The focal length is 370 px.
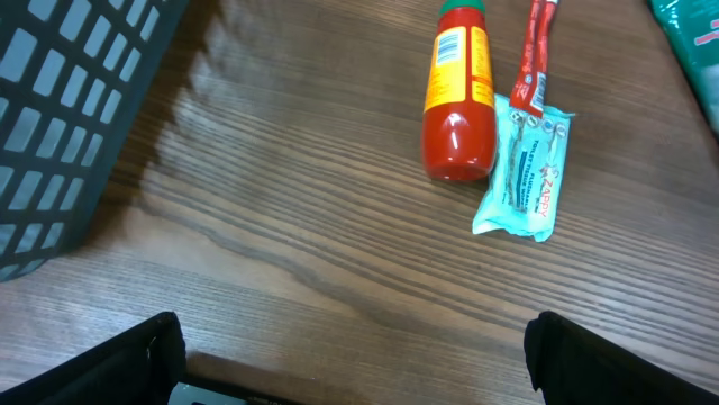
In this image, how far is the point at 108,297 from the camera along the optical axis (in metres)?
0.322

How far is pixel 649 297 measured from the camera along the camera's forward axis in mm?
334

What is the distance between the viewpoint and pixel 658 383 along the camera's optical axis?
6.0 cm

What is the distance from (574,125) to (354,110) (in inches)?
8.27

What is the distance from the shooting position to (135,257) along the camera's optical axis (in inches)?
12.80

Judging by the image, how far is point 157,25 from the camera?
30.0cm

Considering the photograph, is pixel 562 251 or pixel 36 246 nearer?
pixel 36 246

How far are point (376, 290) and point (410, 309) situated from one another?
1.37 inches

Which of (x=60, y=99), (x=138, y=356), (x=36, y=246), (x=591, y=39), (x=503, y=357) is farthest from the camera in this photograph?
(x=591, y=39)

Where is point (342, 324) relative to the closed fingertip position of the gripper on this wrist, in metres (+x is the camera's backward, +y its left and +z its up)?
(-0.230, 0.015, -0.074)

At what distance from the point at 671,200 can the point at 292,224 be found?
357mm

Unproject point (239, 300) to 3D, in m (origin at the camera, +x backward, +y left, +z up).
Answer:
(-0.325, 0.107, -0.087)

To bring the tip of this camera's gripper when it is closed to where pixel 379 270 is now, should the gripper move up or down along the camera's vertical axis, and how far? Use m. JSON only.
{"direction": "down", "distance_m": 0.027}

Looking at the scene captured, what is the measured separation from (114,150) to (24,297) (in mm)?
155

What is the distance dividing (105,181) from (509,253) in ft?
1.209

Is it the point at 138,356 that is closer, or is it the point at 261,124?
the point at 138,356

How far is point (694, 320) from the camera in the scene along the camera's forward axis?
33.3 centimetres

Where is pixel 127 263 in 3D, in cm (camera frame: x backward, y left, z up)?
(-32.4, 20.8, -5.4)

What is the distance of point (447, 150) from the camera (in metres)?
0.285

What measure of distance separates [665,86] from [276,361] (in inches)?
17.72

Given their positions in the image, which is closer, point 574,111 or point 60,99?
point 60,99

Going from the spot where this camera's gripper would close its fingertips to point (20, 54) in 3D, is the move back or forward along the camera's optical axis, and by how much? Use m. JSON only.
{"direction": "forward", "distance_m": 0.093}

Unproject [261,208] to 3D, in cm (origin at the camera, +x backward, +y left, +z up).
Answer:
(-33.1, 8.9, -0.5)

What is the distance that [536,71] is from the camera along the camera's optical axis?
1.035ft

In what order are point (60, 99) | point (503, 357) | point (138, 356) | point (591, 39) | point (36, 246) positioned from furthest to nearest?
point (591, 39) > point (503, 357) > point (36, 246) > point (60, 99) > point (138, 356)

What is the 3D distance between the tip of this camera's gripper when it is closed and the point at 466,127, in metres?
0.225

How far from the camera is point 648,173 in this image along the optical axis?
13.50 inches
